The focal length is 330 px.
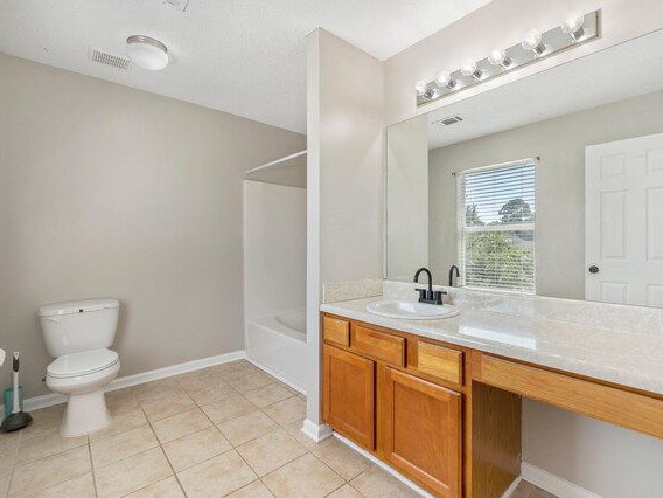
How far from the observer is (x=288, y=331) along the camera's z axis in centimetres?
298

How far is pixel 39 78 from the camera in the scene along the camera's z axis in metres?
2.43

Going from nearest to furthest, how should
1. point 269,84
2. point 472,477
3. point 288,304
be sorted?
point 472,477 → point 269,84 → point 288,304

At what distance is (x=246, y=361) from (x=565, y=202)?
296 cm

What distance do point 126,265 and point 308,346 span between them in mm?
1746

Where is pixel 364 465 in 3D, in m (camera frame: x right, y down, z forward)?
(0.18, 1.17, 1.76)

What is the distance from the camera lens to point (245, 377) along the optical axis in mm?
2937

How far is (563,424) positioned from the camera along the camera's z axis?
149 cm

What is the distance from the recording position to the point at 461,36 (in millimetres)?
1898

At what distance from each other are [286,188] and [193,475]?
2684 millimetres

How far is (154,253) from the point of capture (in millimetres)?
2904

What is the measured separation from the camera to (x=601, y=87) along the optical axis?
1.41m

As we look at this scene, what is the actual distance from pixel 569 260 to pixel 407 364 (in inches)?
35.4

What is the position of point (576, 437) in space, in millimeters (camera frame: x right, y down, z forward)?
(1110, 855, 1449)

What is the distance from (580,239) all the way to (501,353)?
73 cm

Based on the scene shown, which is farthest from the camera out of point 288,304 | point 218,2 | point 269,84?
point 288,304

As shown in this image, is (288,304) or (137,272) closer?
(137,272)

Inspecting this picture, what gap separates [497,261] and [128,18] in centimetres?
254

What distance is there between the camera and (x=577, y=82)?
1485 millimetres

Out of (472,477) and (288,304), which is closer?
(472,477)

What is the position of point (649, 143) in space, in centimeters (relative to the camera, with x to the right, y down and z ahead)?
(129, -43, 128)

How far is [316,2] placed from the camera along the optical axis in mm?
1815

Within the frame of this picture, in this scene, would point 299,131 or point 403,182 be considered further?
point 299,131
